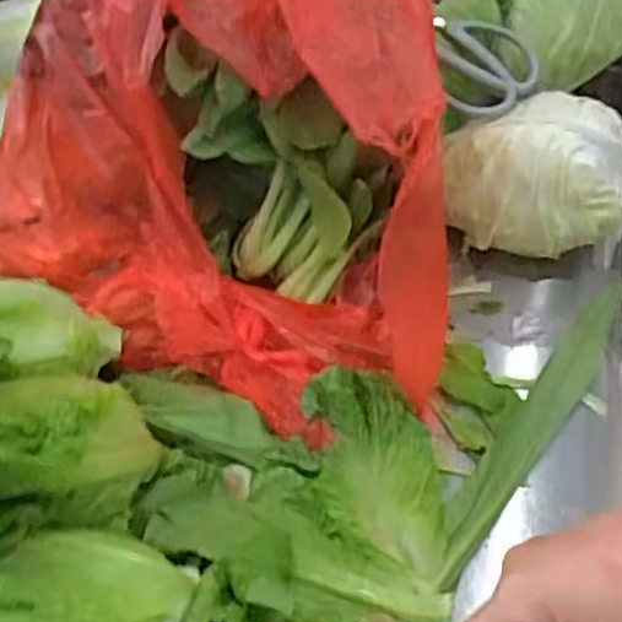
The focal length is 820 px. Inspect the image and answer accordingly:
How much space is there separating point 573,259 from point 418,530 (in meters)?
0.324

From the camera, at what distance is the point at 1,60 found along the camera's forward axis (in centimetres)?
77.4

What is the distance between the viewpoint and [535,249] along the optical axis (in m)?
0.723

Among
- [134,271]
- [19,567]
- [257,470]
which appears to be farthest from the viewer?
[134,271]

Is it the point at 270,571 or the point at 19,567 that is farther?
the point at 270,571

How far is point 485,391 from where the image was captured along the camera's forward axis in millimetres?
672

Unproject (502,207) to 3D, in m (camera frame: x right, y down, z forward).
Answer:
(0.160, -0.086, 0.679)

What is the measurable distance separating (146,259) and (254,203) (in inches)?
4.07

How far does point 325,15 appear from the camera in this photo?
0.601m

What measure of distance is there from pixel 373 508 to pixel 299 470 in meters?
0.060

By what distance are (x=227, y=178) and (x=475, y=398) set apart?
273 mm

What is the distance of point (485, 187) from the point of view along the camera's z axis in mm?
683

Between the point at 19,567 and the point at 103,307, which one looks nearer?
the point at 19,567

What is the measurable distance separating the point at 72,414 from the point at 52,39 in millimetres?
288

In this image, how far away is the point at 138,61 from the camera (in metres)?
0.568

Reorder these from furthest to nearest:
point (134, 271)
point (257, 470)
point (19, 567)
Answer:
1. point (134, 271)
2. point (257, 470)
3. point (19, 567)

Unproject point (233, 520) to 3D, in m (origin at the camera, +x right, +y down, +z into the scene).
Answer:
(-0.054, 0.148, 0.591)

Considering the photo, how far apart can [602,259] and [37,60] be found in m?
0.539

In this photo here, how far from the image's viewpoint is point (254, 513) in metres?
0.597

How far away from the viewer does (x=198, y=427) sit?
61.0 centimetres

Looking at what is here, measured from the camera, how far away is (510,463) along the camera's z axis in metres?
0.621

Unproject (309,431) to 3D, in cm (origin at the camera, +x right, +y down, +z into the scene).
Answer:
(-0.1, 9.3, 64.5)

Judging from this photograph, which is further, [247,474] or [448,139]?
[448,139]
